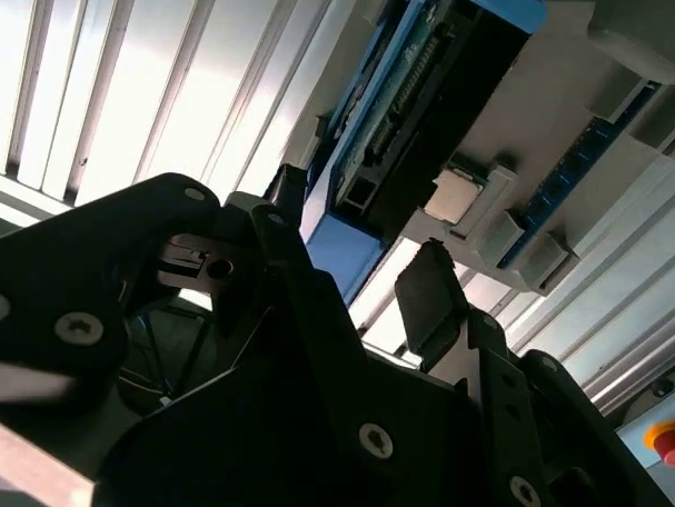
The distance between the lens and point (528, 446) is 3.1in.
In this image, the depth of point (363, 296) is roughly 13.6in.
The distance from the camera to point (110, 351) is 2.4in.
The depth of point (373, 443) is 2.5in.
The distance separating point (110, 351) and point (504, 115) is roughly 10.2in.
Looking through the camera, point (375, 319) is about 14.1in away.
From the lens, point (504, 115) is about 10.3in away.
